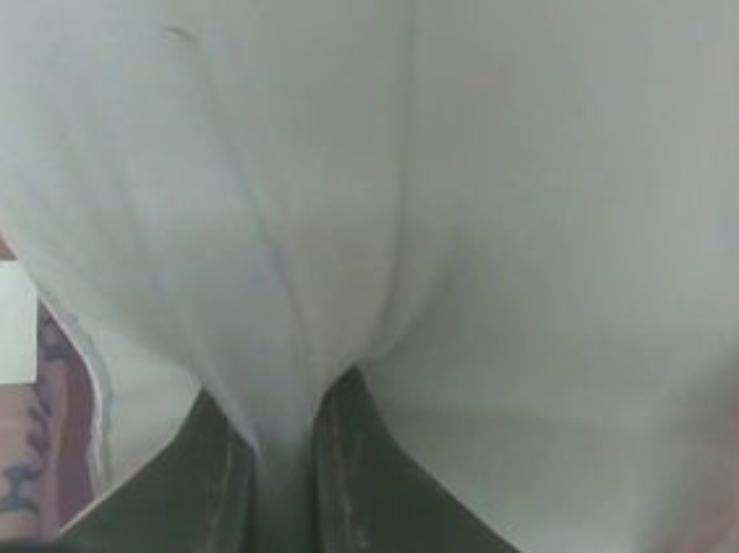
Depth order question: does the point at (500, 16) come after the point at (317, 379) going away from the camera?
Yes.
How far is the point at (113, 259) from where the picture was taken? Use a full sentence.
The distance between the lens and the point at (113, 259) is 15.3 centimeters.
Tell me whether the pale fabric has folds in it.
Yes, it has folds.
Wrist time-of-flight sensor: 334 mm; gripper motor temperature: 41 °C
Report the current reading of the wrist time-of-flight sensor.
The wrist time-of-flight sensor reads 334 mm.
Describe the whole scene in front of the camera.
A large piece of pale, whitish fabric fills most of the view, gathered into folds that narrow towards two dark gripper fingers at the bottom. At the left edge, part of a reddish-brown patterned surface shows, with a small white rectangular patch over it. The image is soft and slightly blurry.
